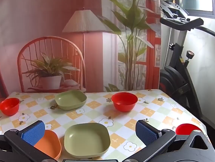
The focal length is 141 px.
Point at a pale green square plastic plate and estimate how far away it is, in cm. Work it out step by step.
Pixel: (87, 139)
Opposite edges: (63, 142), (110, 138)
Size in pixels = √((110 − 63)² + (142 − 138)²) = 47 px
Physical size ≈ 15.0 cm
Distance = focal length × physical size / size in pixels = 141 × 15.0 / 47 = 45.0 cm
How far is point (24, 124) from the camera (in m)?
0.543
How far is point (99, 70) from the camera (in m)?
0.862
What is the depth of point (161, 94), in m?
0.709
